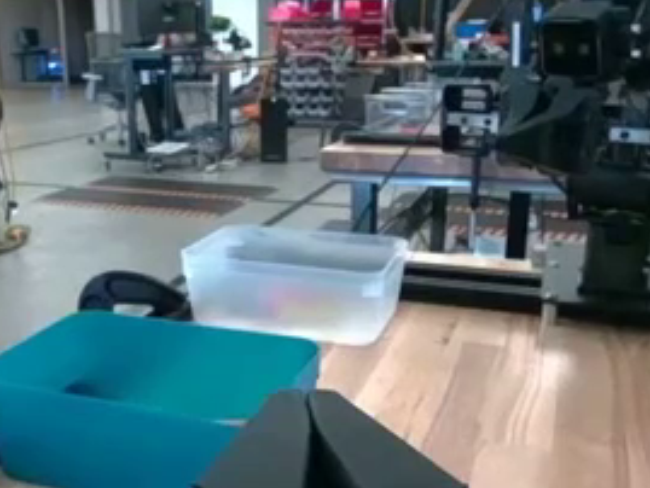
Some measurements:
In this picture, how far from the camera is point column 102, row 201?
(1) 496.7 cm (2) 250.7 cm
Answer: 1
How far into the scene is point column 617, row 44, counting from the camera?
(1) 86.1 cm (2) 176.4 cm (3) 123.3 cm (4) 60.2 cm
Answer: 4
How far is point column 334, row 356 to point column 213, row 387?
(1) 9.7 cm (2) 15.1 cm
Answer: 2
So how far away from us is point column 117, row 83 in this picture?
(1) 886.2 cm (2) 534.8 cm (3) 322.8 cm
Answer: 2
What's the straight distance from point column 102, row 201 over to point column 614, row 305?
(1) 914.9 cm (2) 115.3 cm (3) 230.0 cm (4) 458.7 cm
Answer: 4
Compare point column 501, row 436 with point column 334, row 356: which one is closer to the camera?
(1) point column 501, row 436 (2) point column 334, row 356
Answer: 1
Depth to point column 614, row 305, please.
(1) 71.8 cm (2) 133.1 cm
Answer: 1
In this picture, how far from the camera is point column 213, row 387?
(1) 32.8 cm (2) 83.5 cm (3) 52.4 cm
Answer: 3
